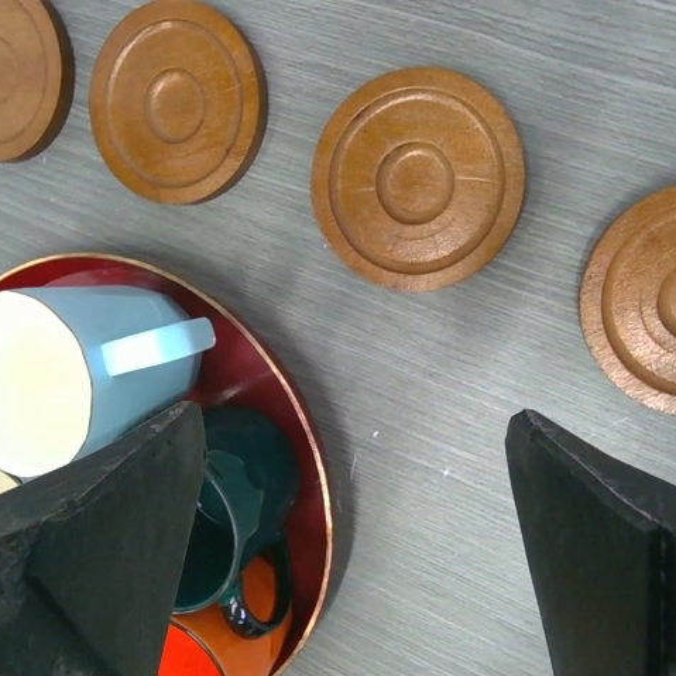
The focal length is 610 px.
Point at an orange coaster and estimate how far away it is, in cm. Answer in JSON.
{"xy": [417, 170], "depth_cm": 30.8}
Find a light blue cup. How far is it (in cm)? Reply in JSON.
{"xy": [72, 359], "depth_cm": 25.5}
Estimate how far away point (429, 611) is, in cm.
35.4
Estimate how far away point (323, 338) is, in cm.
34.4
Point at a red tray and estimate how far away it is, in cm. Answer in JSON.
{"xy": [243, 377], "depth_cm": 35.6}
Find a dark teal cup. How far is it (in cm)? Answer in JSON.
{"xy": [251, 469], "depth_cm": 30.1}
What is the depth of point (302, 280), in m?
0.342
